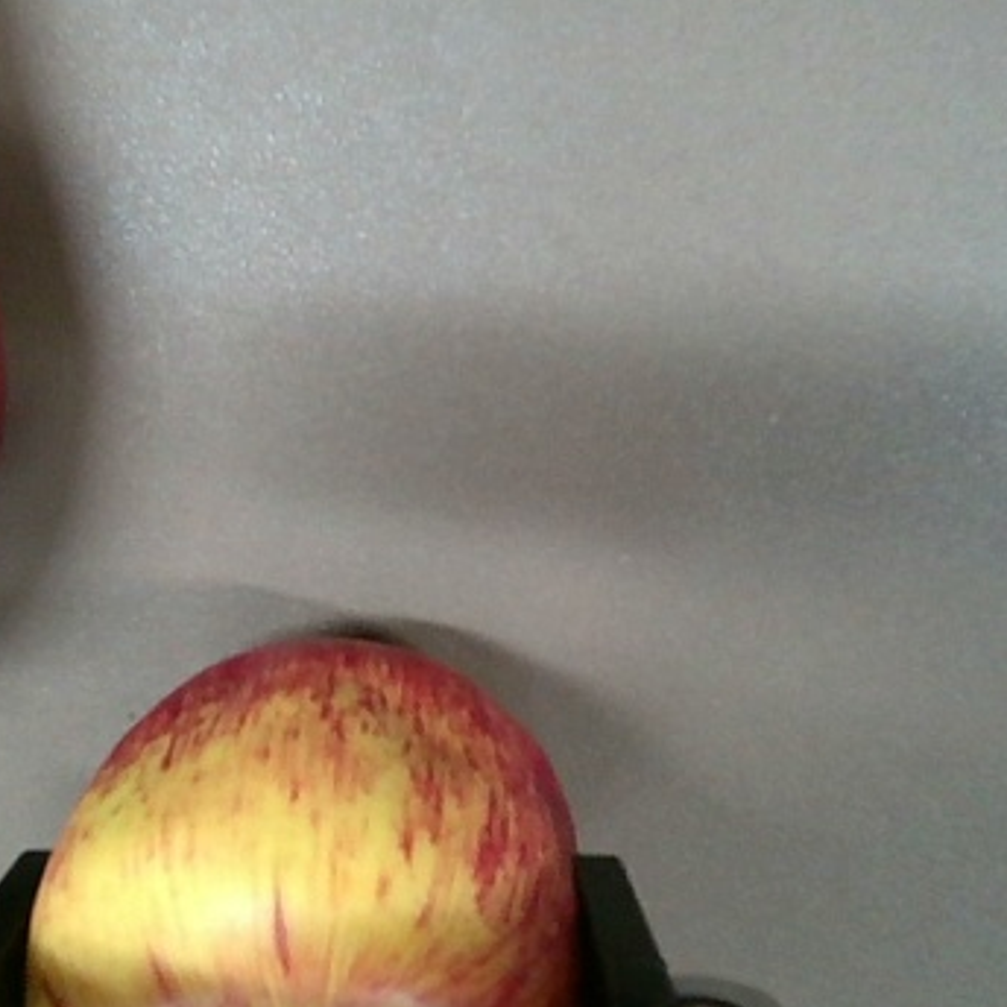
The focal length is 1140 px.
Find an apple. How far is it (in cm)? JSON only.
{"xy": [305, 952], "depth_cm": 11.8}
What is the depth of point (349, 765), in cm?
12.8
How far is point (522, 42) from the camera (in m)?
0.158
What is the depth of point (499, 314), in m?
0.165
